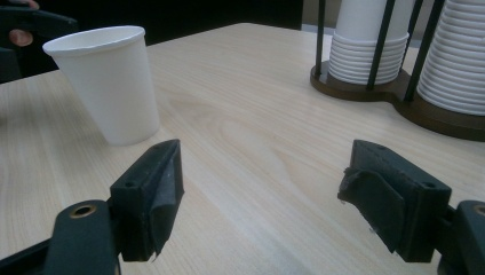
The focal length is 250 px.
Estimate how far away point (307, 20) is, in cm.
193.0
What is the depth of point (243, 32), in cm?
54.2
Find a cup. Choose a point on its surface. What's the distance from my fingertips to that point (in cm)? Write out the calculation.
Where the fingertips would meet: pixel (261, 152), depth ≈ 11.2 cm
Cup: pixel (108, 86), depth ≈ 19.7 cm
Forward = object depth − fingertip depth = 19.7 − 11.2 = 8.5 cm
Right of the fingertips ≈ -11.5 cm
Down from the fingertips ≈ -4.7 cm
Distance = √(forward² + right² + down²) = √(8.5² + (-11.5)² + (-4.7)²) = 15.1 cm
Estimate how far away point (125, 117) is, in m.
0.215
